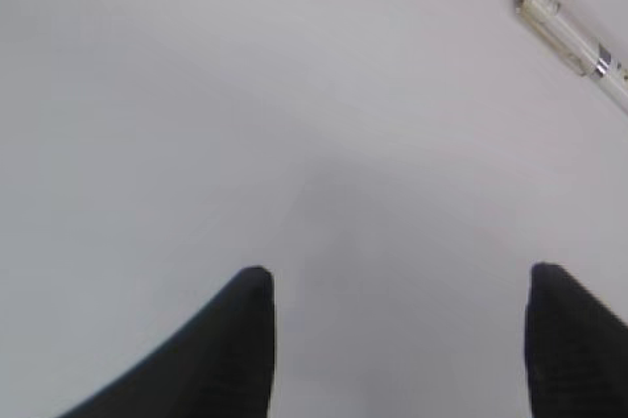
Which direction of camera yaw, left or right, would bring the beige-grip pen at (575, 45) closer to the middle of the image?
right

Pushing it away from the image centre, which direction does the beige-grip pen at (575, 45) go: left or right?
right

